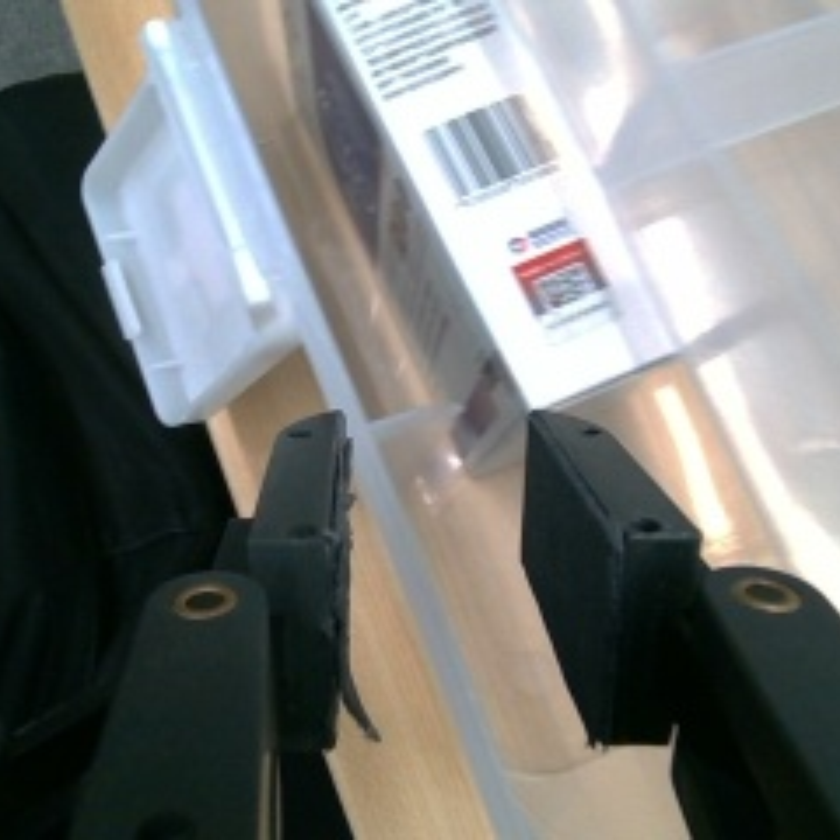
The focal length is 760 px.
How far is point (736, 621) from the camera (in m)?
0.066
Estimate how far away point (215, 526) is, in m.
0.273
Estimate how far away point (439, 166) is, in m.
0.150
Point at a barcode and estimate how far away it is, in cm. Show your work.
Position in the image: (491, 148)
Endpoints: (442, 167), (535, 126)
Apparent span = √((535 − 442)² + (167 − 126)²) = 102 px
Physical span ≈ 2.1 cm
Depth = focal length × physical span ÷ apparent span = 760 × 2.1 ÷ 102 = 15.6 cm
